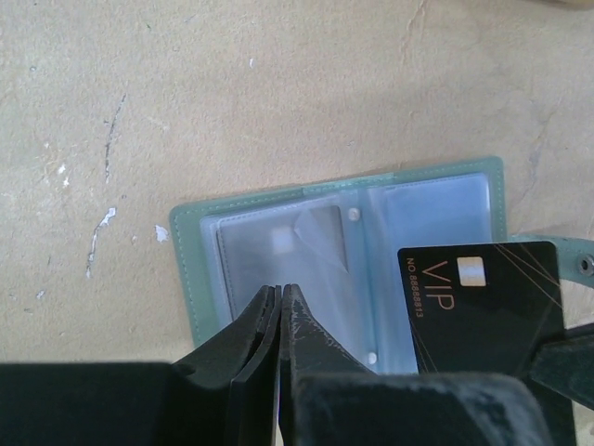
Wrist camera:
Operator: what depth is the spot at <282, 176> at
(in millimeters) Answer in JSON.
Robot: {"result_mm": 177}
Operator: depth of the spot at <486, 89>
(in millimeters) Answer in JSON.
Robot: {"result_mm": 194}
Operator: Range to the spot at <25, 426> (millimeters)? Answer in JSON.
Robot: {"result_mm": 29}
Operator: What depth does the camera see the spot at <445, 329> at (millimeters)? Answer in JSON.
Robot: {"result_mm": 151}
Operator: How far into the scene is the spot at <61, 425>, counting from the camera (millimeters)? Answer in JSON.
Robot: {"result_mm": 29}
